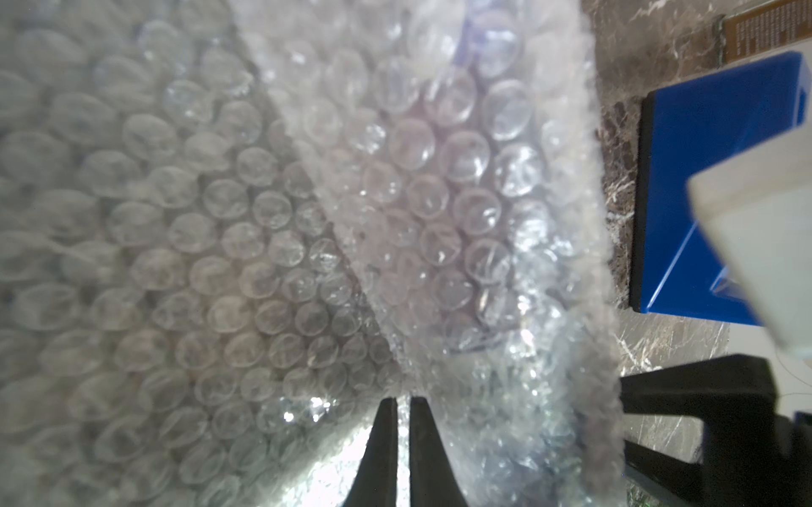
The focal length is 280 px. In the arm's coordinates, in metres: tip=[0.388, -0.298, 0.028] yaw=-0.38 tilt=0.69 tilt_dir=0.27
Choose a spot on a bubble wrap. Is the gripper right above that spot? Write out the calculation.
Bubble wrap: at (264, 220)
Where the gripper would land: (388, 400)
Error right in the image: about -0.039 m
Error up in the image: about 0.060 m
Image right, in the arm's axes = (cos(yaw), sin(yaw)) = (cos(-0.38), sin(-0.38)) = (0.929, -0.371)
Image up, in the arm's axes = (-sin(yaw), cos(yaw)) = (0.371, 0.929)
Move = error right * image right + error up * image up = -0.039 * (0.929, -0.371) + 0.060 * (0.371, 0.929) = (-0.014, 0.070) m
Target = tip + move = (0.388, -0.298) + (-0.014, 0.070) = (0.374, -0.228) m
Distance to move = sqrt((-0.014)^2 + 0.070^2) = 0.071 m
Lined up (within 0.02 m)? 0.071 >= 0.02, so no
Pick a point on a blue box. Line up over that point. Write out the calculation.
Blue box: at (674, 182)
Where the gripper would land: (388, 400)
Error right in the image: about 0.207 m
Error up in the image: about 0.087 m
Image right, in the arm's axes = (cos(yaw), sin(yaw)) = (cos(-0.38), sin(-0.38)) = (0.929, -0.371)
Image up, in the arm's axes = (-sin(yaw), cos(yaw)) = (0.371, 0.929)
Move = error right * image right + error up * image up = 0.207 * (0.929, -0.371) + 0.087 * (0.371, 0.929) = (0.225, 0.004) m
Target = tip + move = (0.388, -0.298) + (0.225, 0.004) = (0.613, -0.294) m
Distance to move = sqrt(0.225^2 + 0.004^2) = 0.225 m
Lined up to begin with (within 0.02 m)? 0.225 >= 0.02, so no
